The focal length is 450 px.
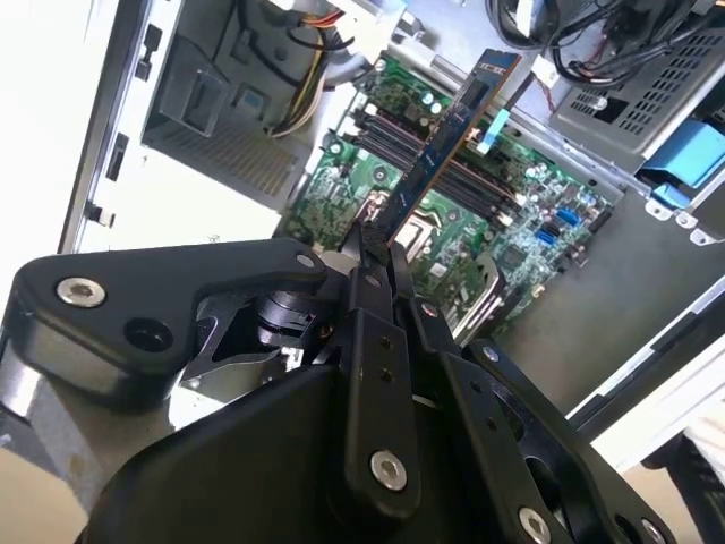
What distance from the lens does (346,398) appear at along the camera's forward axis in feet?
0.25

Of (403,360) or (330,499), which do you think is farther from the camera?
(403,360)

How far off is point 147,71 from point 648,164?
260mm

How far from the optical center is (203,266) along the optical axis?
0.09 meters

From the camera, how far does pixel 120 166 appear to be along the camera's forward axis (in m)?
0.23

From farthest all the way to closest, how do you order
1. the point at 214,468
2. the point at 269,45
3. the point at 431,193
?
the point at 431,193 > the point at 269,45 > the point at 214,468

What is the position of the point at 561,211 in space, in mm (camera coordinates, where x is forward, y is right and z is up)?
(389, 174, 52)

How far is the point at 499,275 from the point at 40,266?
328mm

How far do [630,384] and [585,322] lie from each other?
0.275 ft

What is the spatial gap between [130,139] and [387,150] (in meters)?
0.20

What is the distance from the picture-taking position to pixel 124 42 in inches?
7.81

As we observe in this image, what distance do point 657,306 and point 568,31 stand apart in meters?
0.20

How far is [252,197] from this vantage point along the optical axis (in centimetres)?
24.8

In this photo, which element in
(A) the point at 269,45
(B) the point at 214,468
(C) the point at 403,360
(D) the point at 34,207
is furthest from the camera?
(A) the point at 269,45

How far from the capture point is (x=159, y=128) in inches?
9.93

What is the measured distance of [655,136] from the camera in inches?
9.36

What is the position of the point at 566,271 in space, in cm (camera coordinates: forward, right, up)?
(41.2, 19.0, 0.0)

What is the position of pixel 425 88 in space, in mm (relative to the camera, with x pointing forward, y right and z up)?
(347, 50, 142)

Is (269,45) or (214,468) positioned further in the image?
(269,45)

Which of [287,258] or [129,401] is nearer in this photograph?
[129,401]

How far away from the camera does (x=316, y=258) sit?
113 mm

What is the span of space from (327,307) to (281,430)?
0.146 ft

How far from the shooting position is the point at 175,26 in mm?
199
